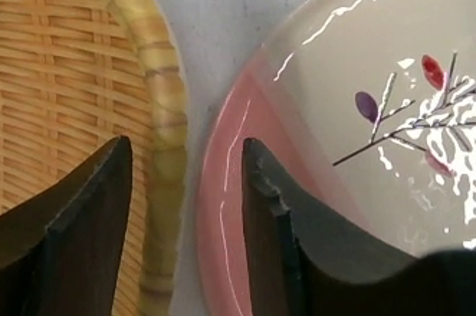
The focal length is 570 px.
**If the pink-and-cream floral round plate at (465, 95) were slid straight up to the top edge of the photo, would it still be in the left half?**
no

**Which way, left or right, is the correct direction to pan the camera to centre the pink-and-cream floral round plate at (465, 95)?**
right

